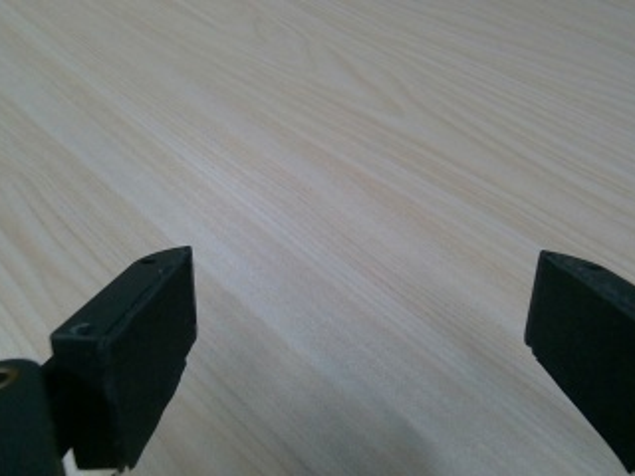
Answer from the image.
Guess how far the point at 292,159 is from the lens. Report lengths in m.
About 0.194 m
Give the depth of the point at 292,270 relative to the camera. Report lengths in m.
About 0.160 m
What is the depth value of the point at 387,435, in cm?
About 12.8 cm
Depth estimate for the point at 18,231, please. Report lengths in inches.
About 6.3 in
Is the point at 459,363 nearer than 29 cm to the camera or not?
Yes
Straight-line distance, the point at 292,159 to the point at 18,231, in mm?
About 110 mm
